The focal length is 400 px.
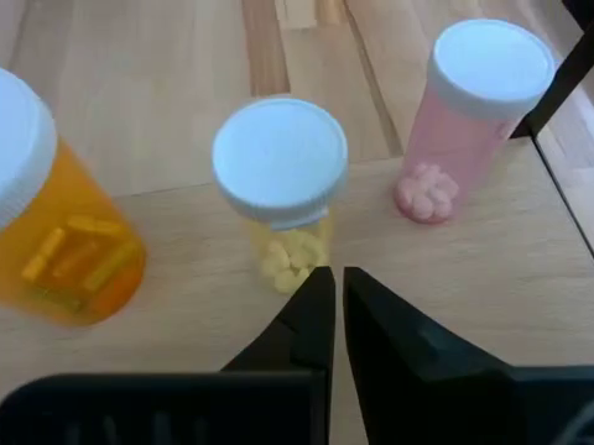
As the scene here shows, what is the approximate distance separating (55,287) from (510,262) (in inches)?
5.20

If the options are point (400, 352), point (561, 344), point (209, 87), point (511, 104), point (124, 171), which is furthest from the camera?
point (209, 87)

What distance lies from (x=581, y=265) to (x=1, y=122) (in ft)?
0.527

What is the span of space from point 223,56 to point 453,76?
0.187 meters

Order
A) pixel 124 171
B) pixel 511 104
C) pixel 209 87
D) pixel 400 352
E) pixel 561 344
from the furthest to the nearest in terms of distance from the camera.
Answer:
pixel 209 87 → pixel 124 171 → pixel 561 344 → pixel 511 104 → pixel 400 352

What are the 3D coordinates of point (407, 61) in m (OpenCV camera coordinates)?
(0.065, -0.095, 0.235)

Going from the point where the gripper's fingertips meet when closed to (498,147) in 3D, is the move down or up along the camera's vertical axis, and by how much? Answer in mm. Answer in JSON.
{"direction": "up", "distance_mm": 37}

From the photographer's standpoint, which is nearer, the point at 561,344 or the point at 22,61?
the point at 561,344

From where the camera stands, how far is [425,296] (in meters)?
0.126

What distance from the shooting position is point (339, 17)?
0.254 metres

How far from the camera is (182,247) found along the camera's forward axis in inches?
5.37

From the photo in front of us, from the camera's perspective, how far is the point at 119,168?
0.208 m

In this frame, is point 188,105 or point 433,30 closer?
point 188,105

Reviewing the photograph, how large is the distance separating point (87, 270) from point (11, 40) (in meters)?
0.235

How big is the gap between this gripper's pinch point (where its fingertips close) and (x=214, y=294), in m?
0.044

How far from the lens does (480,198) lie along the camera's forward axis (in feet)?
0.463

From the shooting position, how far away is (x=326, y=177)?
7.7 cm

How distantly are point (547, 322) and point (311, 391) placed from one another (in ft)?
0.384

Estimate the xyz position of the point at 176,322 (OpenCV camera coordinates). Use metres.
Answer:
(-0.037, 0.031, 0.126)

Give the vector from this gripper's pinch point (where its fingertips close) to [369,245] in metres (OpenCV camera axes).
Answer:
(0.011, -0.010, 0.026)

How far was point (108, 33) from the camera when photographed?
255mm

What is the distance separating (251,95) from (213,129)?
0.099ft

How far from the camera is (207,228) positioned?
5.49 inches

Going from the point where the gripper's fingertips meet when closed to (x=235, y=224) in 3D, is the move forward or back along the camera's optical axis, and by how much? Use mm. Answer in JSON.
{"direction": "forward", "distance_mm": 30}

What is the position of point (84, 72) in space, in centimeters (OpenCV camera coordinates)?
(-12.6, -8.9, 24.1)

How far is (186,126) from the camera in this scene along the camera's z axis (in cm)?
21.8

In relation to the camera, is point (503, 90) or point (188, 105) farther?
point (188, 105)
